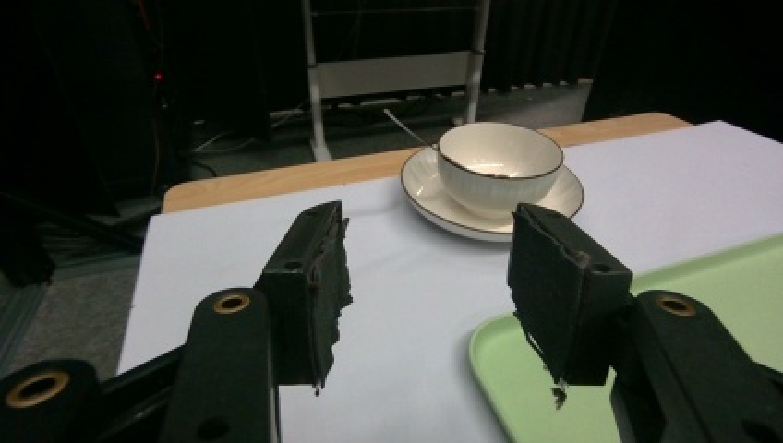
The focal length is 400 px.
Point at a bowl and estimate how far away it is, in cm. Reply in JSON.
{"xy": [499, 159], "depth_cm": 41.7}
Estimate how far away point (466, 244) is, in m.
0.369
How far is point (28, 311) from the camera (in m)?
1.101
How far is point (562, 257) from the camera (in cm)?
8.1
